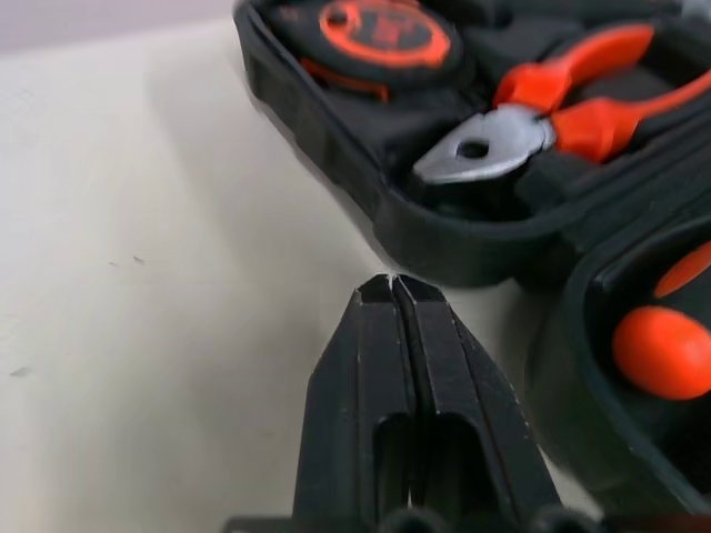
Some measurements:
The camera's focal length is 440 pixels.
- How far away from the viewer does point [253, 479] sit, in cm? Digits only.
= 9.3
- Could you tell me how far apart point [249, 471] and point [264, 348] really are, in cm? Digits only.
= 2.9
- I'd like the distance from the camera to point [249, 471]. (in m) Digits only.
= 0.094
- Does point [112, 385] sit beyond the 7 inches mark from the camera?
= no
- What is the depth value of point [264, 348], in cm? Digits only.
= 11.2
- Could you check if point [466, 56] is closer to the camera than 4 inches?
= no
